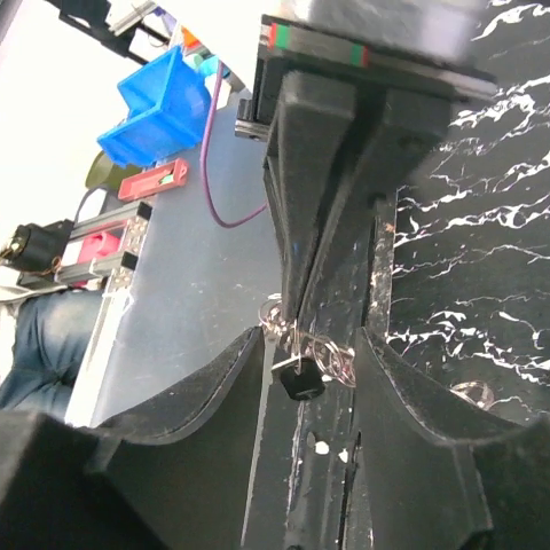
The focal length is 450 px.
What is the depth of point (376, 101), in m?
0.145
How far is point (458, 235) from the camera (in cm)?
48.3
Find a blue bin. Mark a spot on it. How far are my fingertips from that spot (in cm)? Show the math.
Where the fingertips would meet: at (308, 339), depth ≈ 14.9 cm
Blue bin: at (166, 96), depth ≈ 80.6 cm
Forward = object depth - fingertip depth = 80.6 - 14.9 = 65.7 cm
Right of the fingertips ≈ -26.3 cm
Down from the fingertips ≈ -35.0 cm
Distance = √(forward² + right² + down²) = √(65.7² + (-26.3)² + (-35.0)²) = 79.0 cm
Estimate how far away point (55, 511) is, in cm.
3.6
